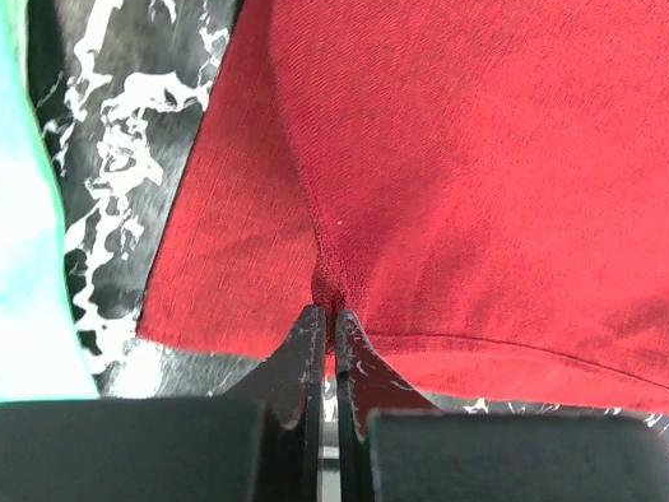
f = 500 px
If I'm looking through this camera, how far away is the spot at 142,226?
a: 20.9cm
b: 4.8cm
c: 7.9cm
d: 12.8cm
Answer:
a
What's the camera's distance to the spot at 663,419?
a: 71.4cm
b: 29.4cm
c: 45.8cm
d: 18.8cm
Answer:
c
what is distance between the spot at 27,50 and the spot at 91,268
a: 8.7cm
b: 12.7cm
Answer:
a
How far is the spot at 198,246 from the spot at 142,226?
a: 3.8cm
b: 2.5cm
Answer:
b
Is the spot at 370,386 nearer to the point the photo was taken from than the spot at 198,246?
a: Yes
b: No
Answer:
a
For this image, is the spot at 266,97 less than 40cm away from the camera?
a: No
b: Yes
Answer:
b
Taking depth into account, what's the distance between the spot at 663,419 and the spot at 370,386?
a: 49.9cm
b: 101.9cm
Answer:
a
